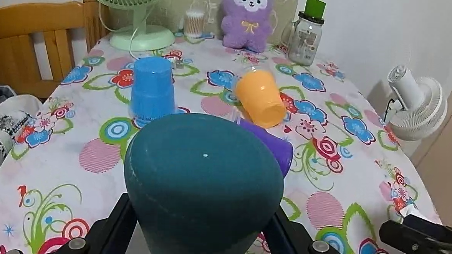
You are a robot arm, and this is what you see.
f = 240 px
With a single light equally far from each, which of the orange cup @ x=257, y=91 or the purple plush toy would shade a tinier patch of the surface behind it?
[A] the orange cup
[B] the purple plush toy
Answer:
[A]
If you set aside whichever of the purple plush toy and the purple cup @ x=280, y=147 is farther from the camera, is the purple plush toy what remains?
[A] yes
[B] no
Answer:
[B]
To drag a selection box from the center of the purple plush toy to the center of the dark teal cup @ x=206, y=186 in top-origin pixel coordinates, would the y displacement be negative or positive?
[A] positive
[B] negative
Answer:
[A]
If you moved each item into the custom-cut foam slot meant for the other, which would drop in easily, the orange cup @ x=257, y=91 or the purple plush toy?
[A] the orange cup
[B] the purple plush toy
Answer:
[A]
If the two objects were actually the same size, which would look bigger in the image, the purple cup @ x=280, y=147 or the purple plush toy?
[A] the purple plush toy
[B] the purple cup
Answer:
[B]
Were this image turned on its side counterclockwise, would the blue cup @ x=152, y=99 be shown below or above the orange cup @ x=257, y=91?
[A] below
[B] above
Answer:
[A]
